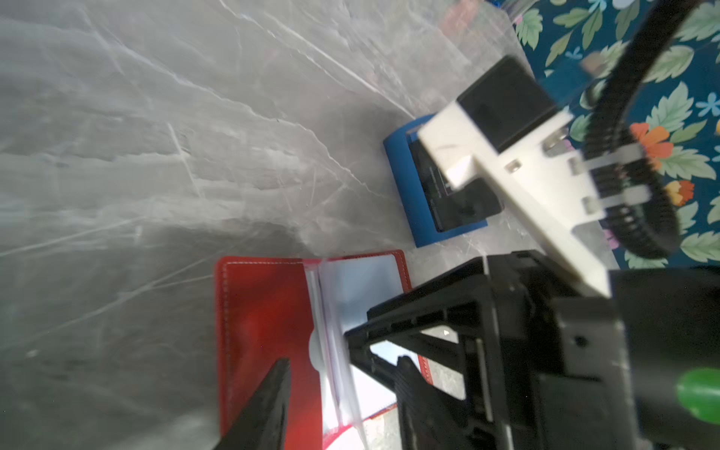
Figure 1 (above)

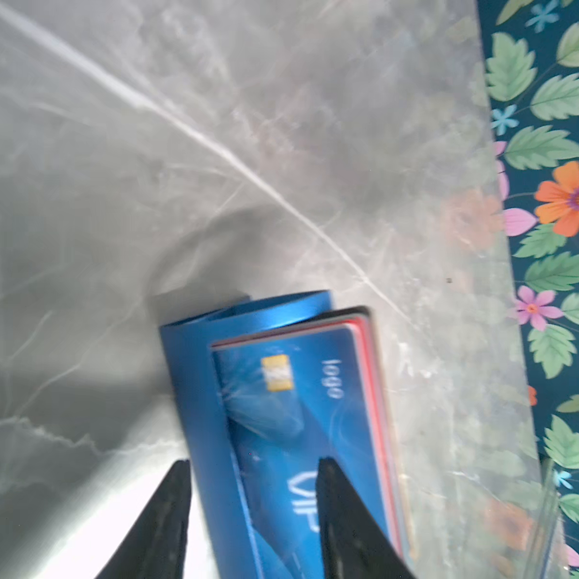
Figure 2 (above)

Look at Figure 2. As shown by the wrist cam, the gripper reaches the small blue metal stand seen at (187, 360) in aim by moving up.
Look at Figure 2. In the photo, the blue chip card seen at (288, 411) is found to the right of the gripper.
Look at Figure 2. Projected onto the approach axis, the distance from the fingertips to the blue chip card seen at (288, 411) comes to 0.015 m.
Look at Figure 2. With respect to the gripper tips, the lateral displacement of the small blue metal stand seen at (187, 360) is 0.023 m left.
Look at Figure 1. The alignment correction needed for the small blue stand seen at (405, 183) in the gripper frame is 0.058 m right and 0.016 m up.
